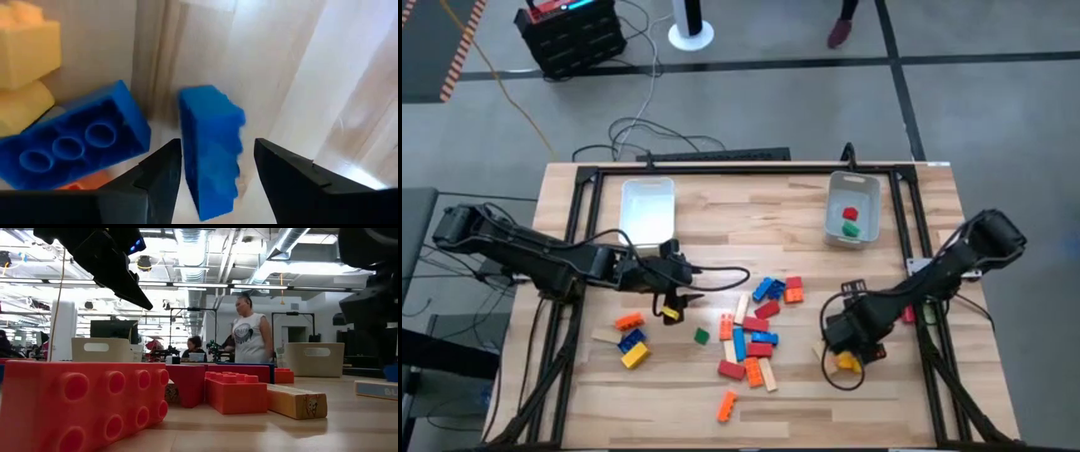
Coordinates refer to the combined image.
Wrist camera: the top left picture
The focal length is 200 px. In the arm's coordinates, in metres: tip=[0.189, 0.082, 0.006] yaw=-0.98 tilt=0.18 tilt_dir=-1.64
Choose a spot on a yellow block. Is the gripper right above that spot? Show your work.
Yellow block: pixel (28, 46)
Spot straight below the gripper: (221, 147)
Gap right in the picture ≈ -0.074 m
Gap up in the picture ≈ 0.055 m
Picture right, in the arm's axes = (cos(yaw), sin(yaw)) = (cos(-0.98), sin(-0.98)) = (0.557, -0.830)
Picture up, in the arm's axes = (-sin(yaw), cos(yaw)) = (0.830, 0.557)
Move = gap right × picture right + gap up × picture up = -0.074 × (0.557, -0.830) + 0.055 × (0.830, 0.557) = (0.004, 0.092) m
Goal = tip + move = (0.189, 0.082) + (0.004, 0.092) = (0.193, 0.174) m
Length of the move = √(0.004² + 0.092²) = 0.092 m
Lined up (within 0.02 m)? 0.092 ≥ 0.02, so no
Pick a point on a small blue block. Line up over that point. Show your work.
Small blue block: pixel (211, 155)
Spot straight below the gripper: (221, 147)
Gap right in the picture ≈ -0.009 m
Gap up in the picture ≈ 0.008 m (measured in the arm's xy plane; from this camera angle, the point appears below the landing spot)
Picture right, in the arm's axes = (cos(yaw), sin(yaw)) = (cos(-0.98), sin(-0.98)) = (0.557, -0.830)
Picture up, in the arm's axes = (-sin(yaw), cos(yaw)) = (0.830, 0.557)
Move = gap right × picture right + gap up × picture up = -0.009 × (0.557, -0.830) + 0.008 × (0.830, 0.557) = (0.002, 0.012) m
Goal = tip + move = (0.189, 0.082) + (0.002, 0.012) = (0.191, 0.094) m
Length of the move = √(0.002² + 0.012²) = 0.012 m
Already lined up (within 0.02 m)? 0.012 < 0.02, so yes
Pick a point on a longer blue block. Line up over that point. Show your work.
Longer blue block: pixel (74, 146)
Spot straight below the gripper: (221, 147)
Gap right in the picture ≈ -0.066 m
Gap up in the picture ≈ 0.014 m
Picture right, in the arm's axes = (cos(yaw), sin(yaw)) = (cos(-0.98), sin(-0.98)) = (0.557, -0.830)
Picture up, in the arm's axes = (-sin(yaw), cos(yaw)) = (0.830, 0.557)
Move = gap right × picture right + gap up × picture up = -0.066 × (0.557, -0.830) + 0.014 × (0.830, 0.557) = (-0.025, 0.063) m
Goal = tip + move = (0.189, 0.082) + (-0.025, 0.063) = (0.164, 0.145) m
Length of the move = √((-0.025)² + 0.063²) = 0.068 m
Already lined up (within 0.02 m)? 0.068 ≥ 0.02, so no
